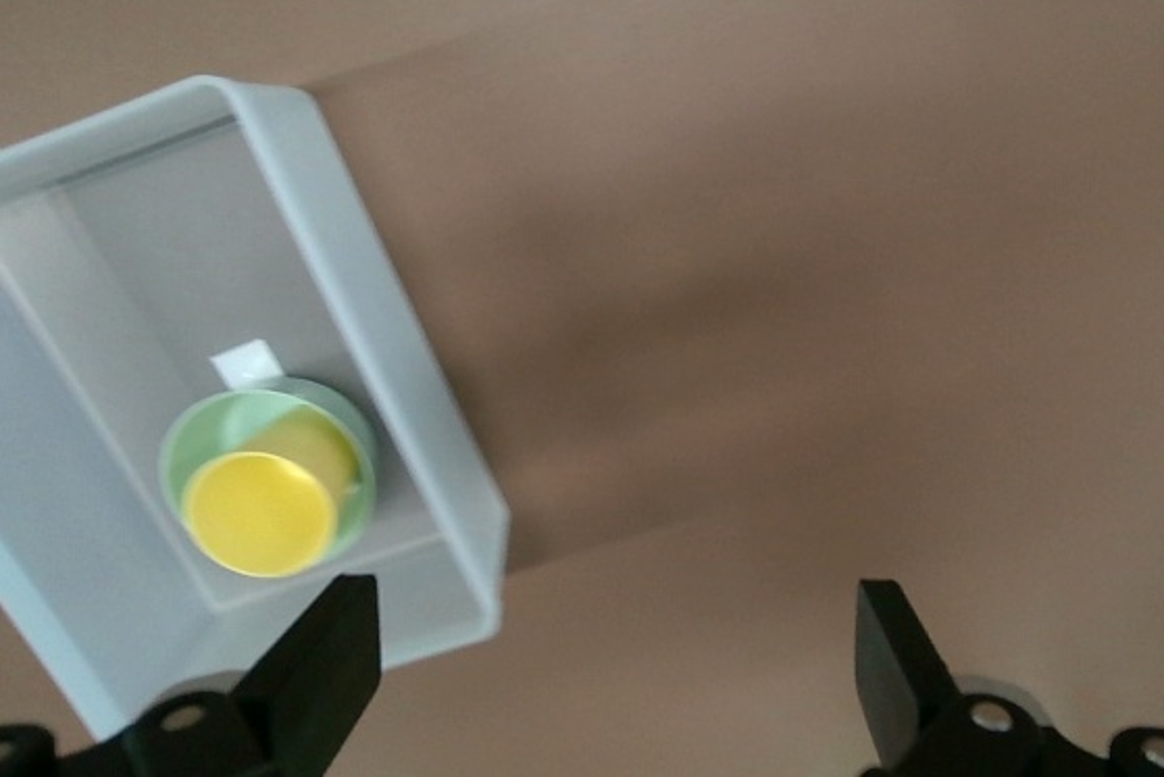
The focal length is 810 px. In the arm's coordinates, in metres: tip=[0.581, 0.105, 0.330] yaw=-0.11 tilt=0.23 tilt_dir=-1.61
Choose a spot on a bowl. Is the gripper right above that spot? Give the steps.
Bowl: at (207, 440)
Going straight down, the gripper lands at: (644, 213)
Offset right in the picture ≈ -0.246 m
Offset up in the picture ≈ -0.106 m
Picture right, in the arm's axes = (cos(yaw), sin(yaw)) = (cos(-0.11), sin(-0.11)) = (0.994, -0.110)
Picture up, in the arm's axes = (-sin(yaw), cos(yaw)) = (0.110, 0.994)
Move = offset right * picture right + offset up * picture up = -0.246 * (0.994, -0.110) + (-0.106) * (0.110, 0.994) = (-0.256, -0.078) m
New position = tip + move = (0.581, 0.105) + (-0.256, -0.078) = (0.325, 0.027) m
Distance to move = sqrt((-0.256)^2 + (-0.078)^2) = 0.268 m
Lined up (within 0.02 m)? 0.268 >= 0.02, so no
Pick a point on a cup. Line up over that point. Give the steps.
Cup: at (263, 509)
Going straight down, the gripper lands at: (644, 213)
Offset right in the picture ≈ -0.201 m
Offset up in the picture ≈ -0.127 m
Picture right, in the arm's axes = (cos(yaw), sin(yaw)) = (cos(-0.11), sin(-0.11)) = (0.994, -0.110)
Picture up, in the arm's axes = (-sin(yaw), cos(yaw)) = (0.110, 0.994)
Move = offset right * picture right + offset up * picture up = -0.201 * (0.994, -0.110) + (-0.127) * (0.110, 0.994) = (-0.214, -0.104) m
New position = tip + move = (0.581, 0.105) + (-0.214, -0.104) = (0.367, 0.001) m
Distance to move = sqrt((-0.214)^2 + (-0.104)^2) = 0.238 m
Lined up already (within 0.02 m)? 0.238 >= 0.02, so no
